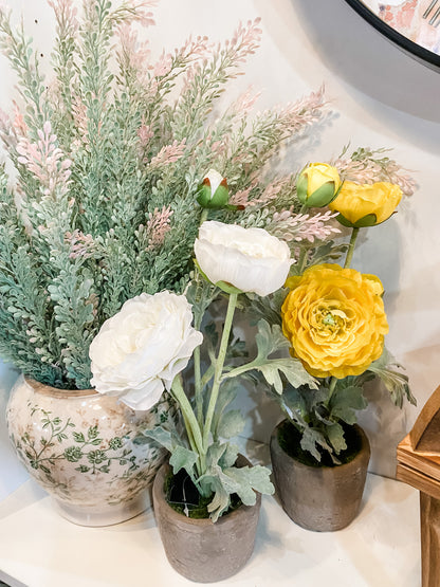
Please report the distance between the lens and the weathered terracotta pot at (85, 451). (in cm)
roughly 73.6 cm
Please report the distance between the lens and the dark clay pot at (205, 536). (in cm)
roughly 72.9 cm
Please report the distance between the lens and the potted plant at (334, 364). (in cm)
roughly 70.7 cm
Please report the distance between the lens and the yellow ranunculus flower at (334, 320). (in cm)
roughly 71.6 cm
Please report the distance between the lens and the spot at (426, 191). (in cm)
roughly 78.5 cm
